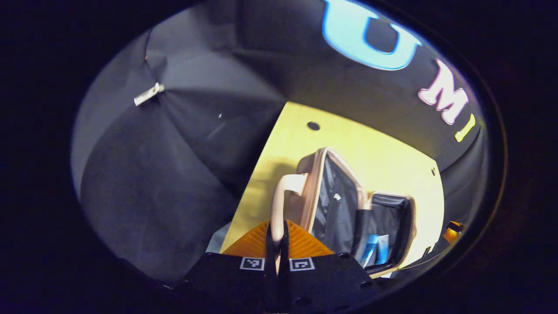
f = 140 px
What's the range from the camera to point (286, 98), in centimetres?
Approximately 59.1 centimeters.
Which of these two is further from the camera: point (349, 214), point (340, 73)?
Point (340, 73).
hey which is further back, point (246, 114) or point (369, 75)
Point (246, 114).
Please identify which of point (351, 223) and point (252, 186) is nearest the camera.
Point (351, 223).
